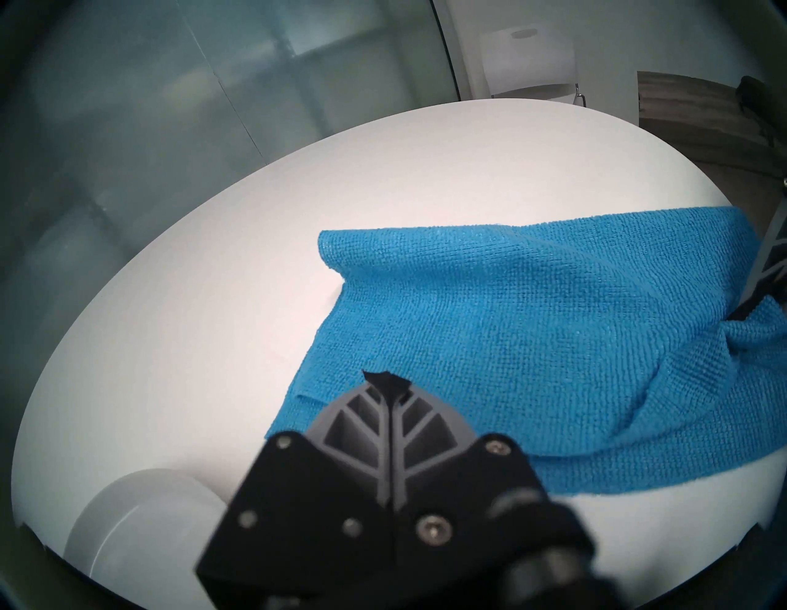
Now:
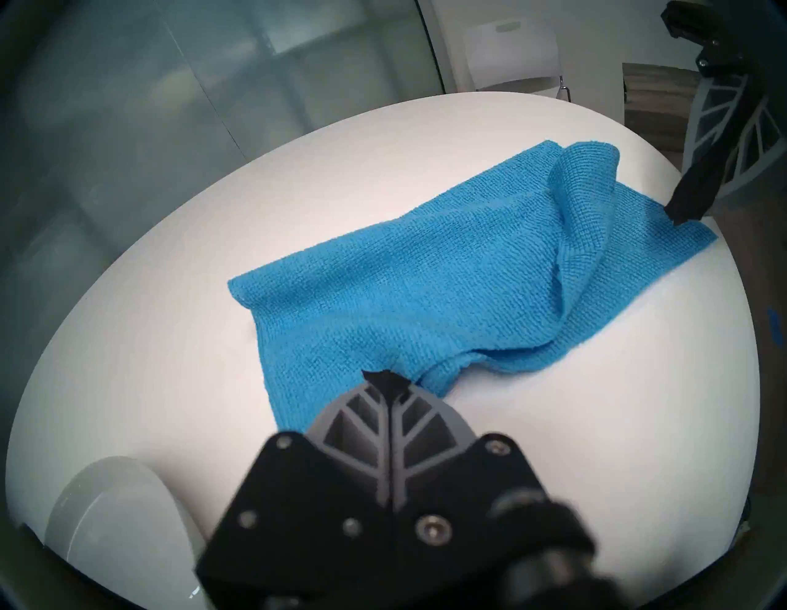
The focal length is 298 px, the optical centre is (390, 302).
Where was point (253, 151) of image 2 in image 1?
[271, 153]
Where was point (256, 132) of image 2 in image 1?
[274, 134]
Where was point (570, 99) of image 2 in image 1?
[587, 106]
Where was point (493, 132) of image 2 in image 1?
[530, 140]
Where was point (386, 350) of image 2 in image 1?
[448, 363]
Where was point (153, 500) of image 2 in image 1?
[193, 518]
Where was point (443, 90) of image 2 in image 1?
[458, 96]
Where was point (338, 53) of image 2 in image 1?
[356, 57]
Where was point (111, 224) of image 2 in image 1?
[127, 223]
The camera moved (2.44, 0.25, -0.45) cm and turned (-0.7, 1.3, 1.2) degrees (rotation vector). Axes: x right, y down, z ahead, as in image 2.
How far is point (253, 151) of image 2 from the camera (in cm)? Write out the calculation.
In image 1: (271, 153)
Lens distortion: too large to triangulate
Depth by eye ≈ 87.5 cm
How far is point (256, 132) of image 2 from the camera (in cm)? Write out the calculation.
In image 1: (274, 134)
Lens distortion: too large to triangulate
Depth by eye ≈ 86.7 cm
